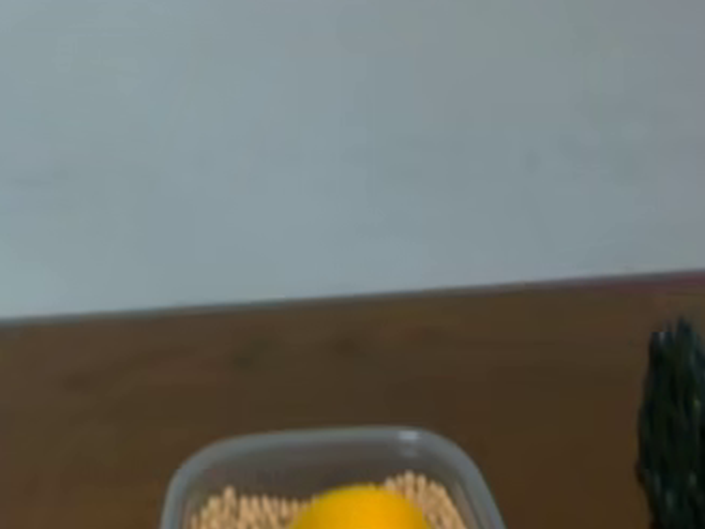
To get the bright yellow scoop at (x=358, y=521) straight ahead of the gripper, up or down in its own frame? It's down.
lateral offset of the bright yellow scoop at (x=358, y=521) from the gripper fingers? That's 3.8 centimetres right.
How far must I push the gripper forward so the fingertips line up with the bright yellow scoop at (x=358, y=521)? 16.2 centimetres forward.
